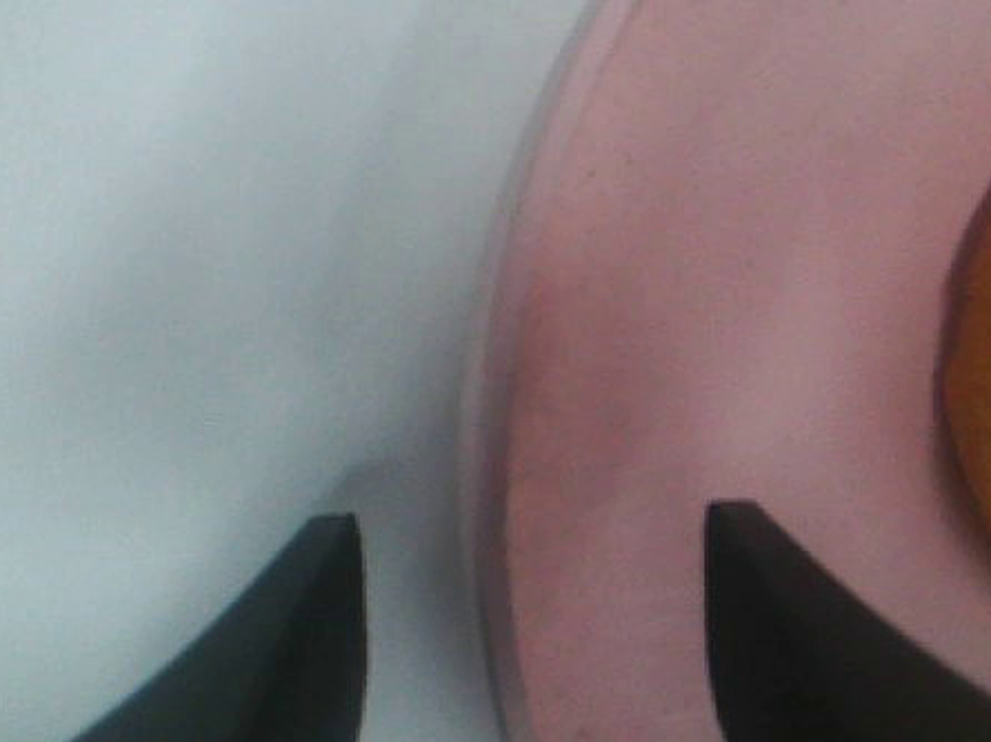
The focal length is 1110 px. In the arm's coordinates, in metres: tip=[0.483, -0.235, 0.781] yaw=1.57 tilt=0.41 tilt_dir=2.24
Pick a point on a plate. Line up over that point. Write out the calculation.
Plate: at (852, 5)
Where the gripper would land: (445, 503)
Gap right in the picture ≈ 0.059 m
Gap up in the picture ≈ 0.068 m
Picture right, in the arm's axes = (cos(yaw), sin(yaw)) = (cos(1.57), sin(1.57)) = (0.001, 1.000)
Picture up, in the arm's axes = (-sin(yaw), cos(yaw)) = (-1.000, 0.001)
Move = gap right * picture right + gap up * picture up = 0.059 * (0.001, 1.000) + 0.068 * (-1.000, 0.001) = (-0.068, 0.059) m
Target = tip + move = (0.483, -0.235) + (-0.068, 0.059) = (0.415, -0.176) m
Length of the move = sqrt((-0.068)^2 + 0.059^2) = 0.090 m
Lined up already (within 0.02 m)? 0.090 >= 0.02, so no
